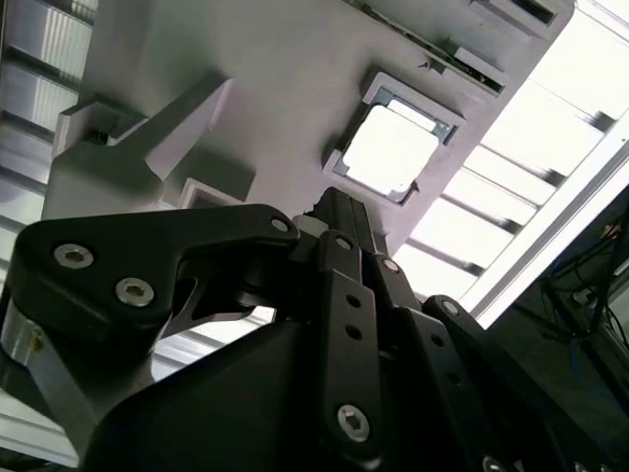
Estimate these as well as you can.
Operator: Is pixel (x=334, y=119) more remote from the camera than pixel (x=481, y=251)? Return JSON.
Robot: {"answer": false}
Operator: distance from camera to the grey holder seen at (x=268, y=77) (inches)? Return JSON.
Robot: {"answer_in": 9.3}
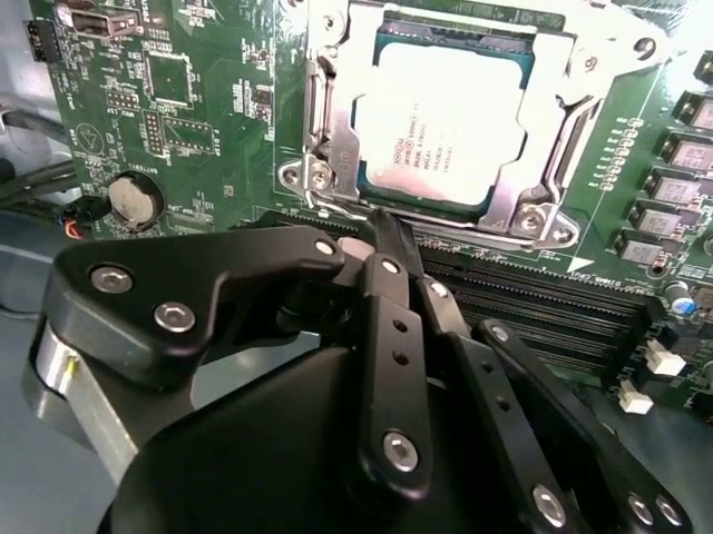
Operator: Is the round coin battery seen at (x=134, y=200) more remote from the camera than the metal socket bracket seen at (x=322, y=122)? Return JSON.
Robot: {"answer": true}
Operator: distance from camera to pixel (x=334, y=474) (inches)? Return JSON.
Robot: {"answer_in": 2.6}
